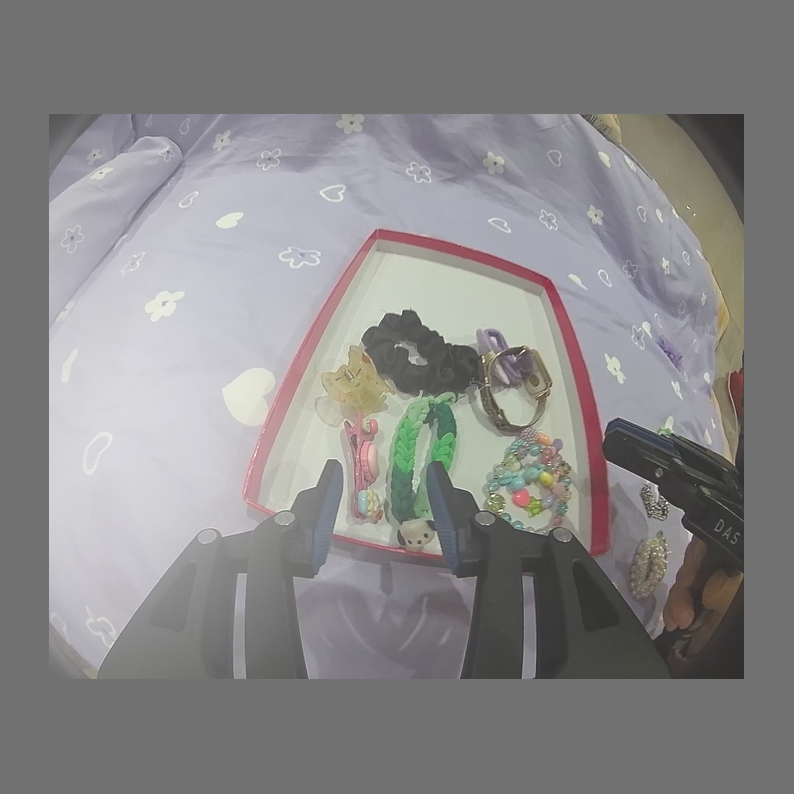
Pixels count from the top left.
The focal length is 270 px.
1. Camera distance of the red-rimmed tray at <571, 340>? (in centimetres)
Its depth is about 20.1cm.
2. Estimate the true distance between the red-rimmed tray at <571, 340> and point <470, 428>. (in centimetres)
About 14.2cm, straight-line.
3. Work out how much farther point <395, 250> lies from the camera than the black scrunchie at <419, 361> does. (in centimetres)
About 7.6cm.
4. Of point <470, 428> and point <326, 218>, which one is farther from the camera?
point <326, 218>
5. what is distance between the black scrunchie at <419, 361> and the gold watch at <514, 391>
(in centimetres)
I get 7.8cm.
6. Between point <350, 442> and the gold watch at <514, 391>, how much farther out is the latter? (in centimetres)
About 4.3cm.
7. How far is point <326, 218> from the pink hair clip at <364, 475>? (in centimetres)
The distance is about 29.1cm.
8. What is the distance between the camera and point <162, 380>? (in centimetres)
Roughly 14.6cm.
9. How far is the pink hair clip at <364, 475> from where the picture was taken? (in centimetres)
The depth is 13.6cm.
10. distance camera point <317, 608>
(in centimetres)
Around 10.0cm.
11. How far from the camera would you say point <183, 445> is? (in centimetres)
Close to 13.0cm.
